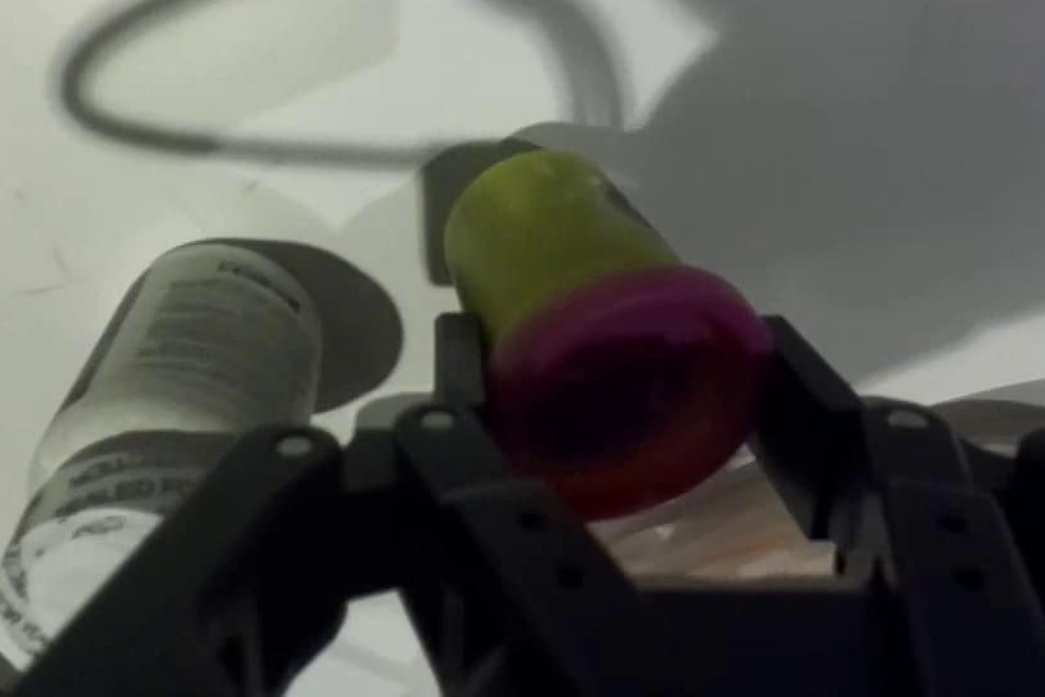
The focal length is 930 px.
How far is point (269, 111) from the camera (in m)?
0.197
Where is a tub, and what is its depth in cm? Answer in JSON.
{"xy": [560, 251], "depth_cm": 15.5}
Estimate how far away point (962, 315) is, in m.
0.223
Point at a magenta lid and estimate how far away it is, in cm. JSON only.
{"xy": [631, 393], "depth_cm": 14.8}
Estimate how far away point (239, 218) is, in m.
0.208
